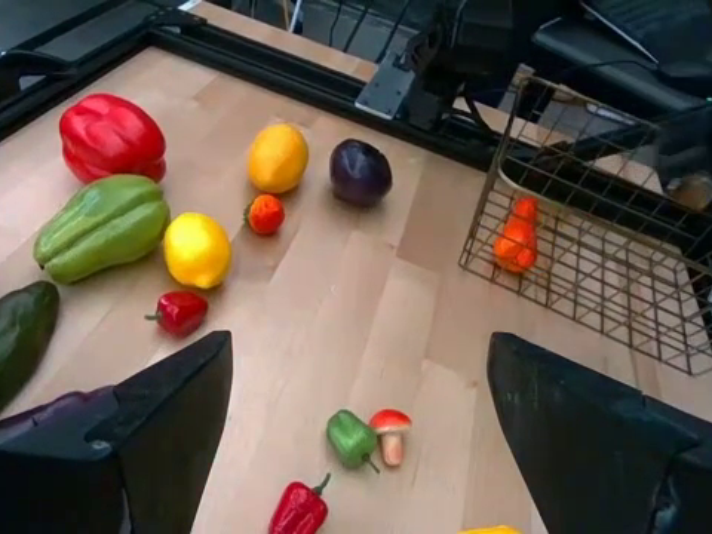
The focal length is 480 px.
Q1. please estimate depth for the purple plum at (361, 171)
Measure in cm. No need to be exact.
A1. 46 cm

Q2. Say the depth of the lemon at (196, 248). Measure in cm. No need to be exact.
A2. 35 cm

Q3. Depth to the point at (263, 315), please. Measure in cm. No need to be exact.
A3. 38 cm

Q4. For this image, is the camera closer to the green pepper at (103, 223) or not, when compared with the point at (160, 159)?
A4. yes

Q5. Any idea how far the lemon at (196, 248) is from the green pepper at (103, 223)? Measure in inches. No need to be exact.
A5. 3 in

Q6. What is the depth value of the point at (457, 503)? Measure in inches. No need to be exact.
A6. 13 in

